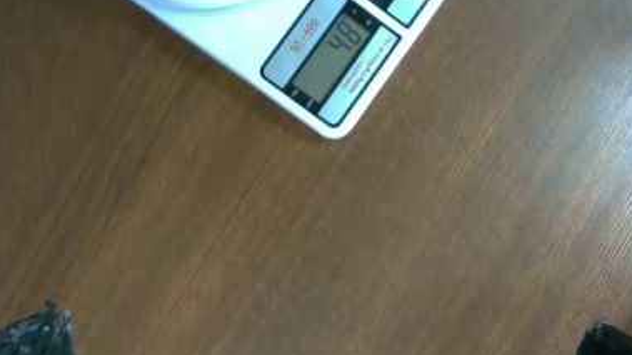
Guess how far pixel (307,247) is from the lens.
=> 32.6 centimeters
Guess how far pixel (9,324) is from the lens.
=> 32.9 centimeters
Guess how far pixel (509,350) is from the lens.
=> 32.0 centimeters
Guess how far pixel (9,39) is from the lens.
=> 33.8 centimeters
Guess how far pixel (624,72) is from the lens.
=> 32.6 centimeters
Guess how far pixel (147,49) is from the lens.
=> 33.5 centimeters
